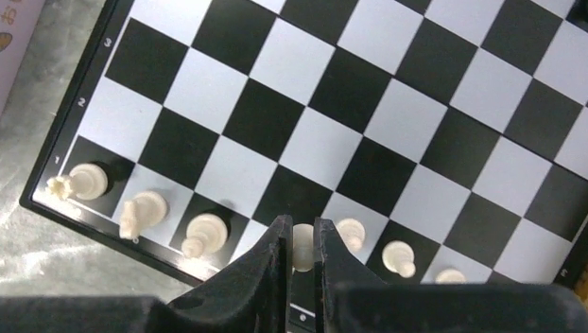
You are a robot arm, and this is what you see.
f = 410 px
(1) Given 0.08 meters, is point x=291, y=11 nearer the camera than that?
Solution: No.
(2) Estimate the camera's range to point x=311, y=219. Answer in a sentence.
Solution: Point x=311, y=219 is at a depth of 0.210 meters.
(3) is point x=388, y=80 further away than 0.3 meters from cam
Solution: No.
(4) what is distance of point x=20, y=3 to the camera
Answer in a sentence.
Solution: The camera depth at point x=20, y=3 is 0.206 meters.
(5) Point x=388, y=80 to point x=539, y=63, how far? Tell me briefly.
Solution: Straight-line distance, point x=388, y=80 to point x=539, y=63: 0.077 meters.
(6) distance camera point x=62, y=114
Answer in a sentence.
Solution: Point x=62, y=114 sits 0.211 meters from the camera.
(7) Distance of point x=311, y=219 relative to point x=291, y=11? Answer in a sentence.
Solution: Going straight from point x=291, y=11 to point x=311, y=219 covers 0.103 meters.
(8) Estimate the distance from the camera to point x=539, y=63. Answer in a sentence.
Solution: Point x=539, y=63 appears at a camera distance of 0.199 meters.
